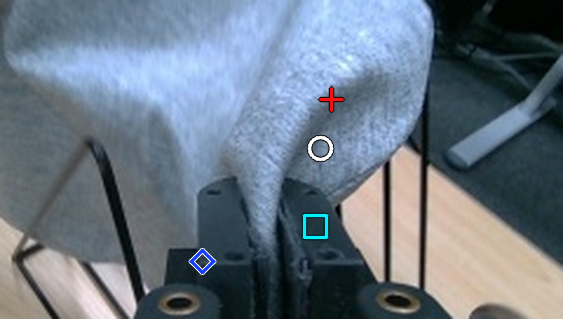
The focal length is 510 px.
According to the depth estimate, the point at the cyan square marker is 8.9 centimetres from the camera.
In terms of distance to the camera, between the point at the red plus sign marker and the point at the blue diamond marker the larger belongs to the point at the red plus sign marker.
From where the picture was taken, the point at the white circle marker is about 12.0 centimetres away.
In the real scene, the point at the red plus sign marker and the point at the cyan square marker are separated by 3.6 centimetres, point to point.
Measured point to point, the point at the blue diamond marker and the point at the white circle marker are 5.1 centimetres apart.
